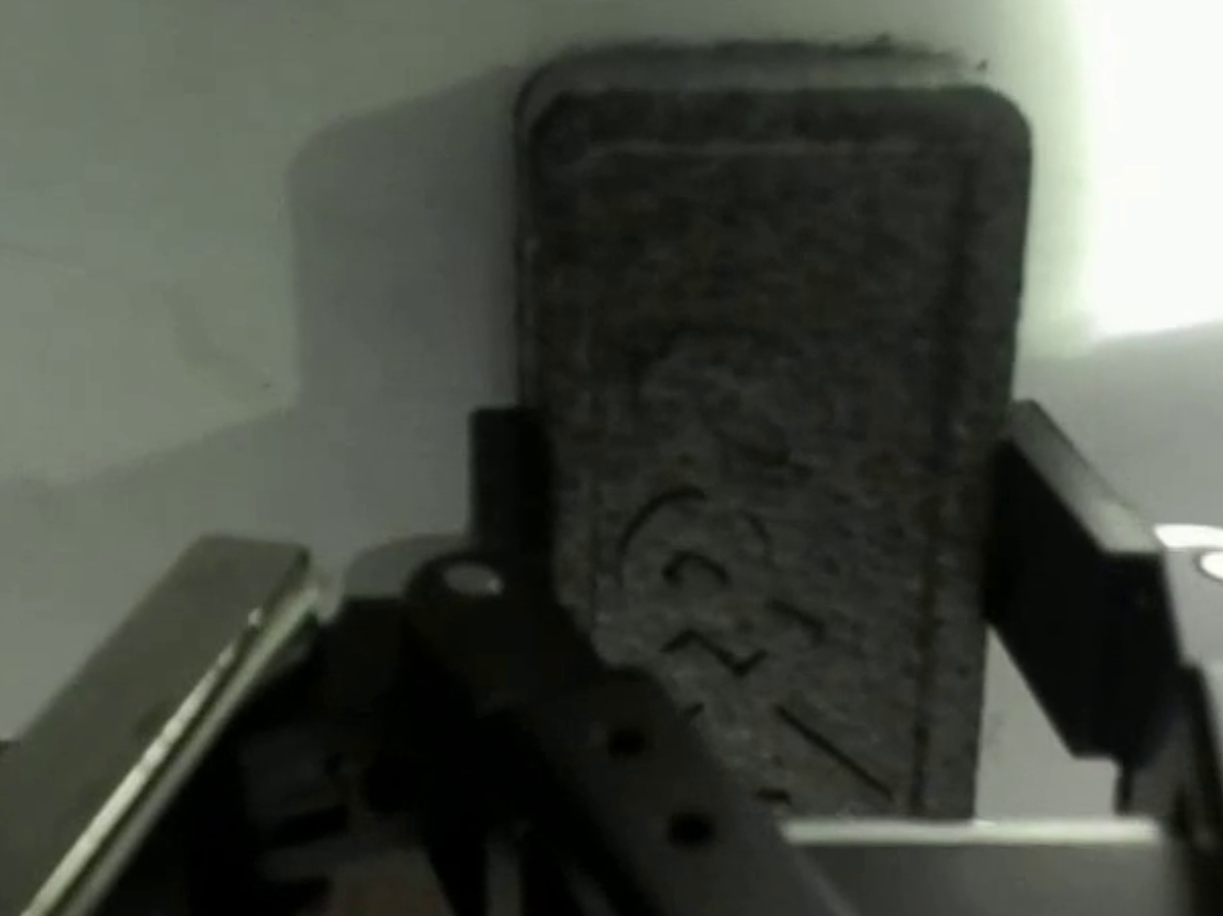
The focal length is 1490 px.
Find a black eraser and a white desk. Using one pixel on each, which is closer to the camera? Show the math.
Black eraser: at (784, 243), depth: about 13.8 cm
White desk: at (123, 161), depth: about 17.6 cm
Compare the depths: 13.8 < 17.6
Closer to the camera: black eraser
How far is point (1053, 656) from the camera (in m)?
0.14
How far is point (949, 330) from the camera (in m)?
0.14
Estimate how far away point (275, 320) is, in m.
0.18
